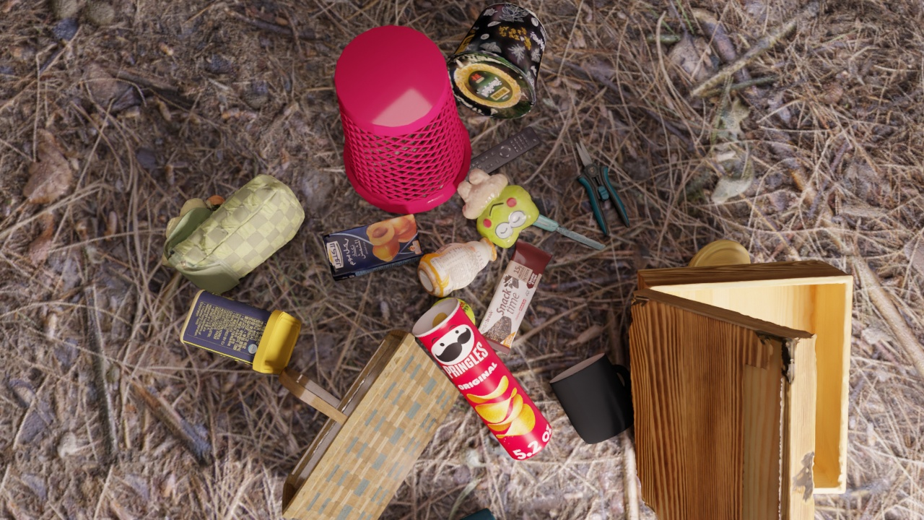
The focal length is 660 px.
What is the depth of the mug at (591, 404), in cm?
89.1
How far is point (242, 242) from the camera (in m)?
0.82
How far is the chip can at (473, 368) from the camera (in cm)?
84.5
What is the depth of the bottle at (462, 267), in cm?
91.0
